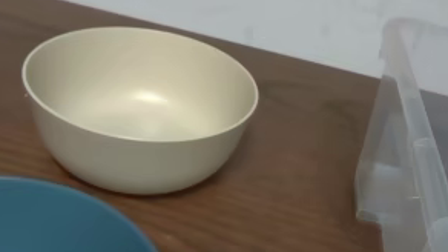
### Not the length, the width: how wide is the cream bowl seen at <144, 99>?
5.9 in

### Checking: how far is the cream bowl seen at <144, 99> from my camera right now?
17.3 in

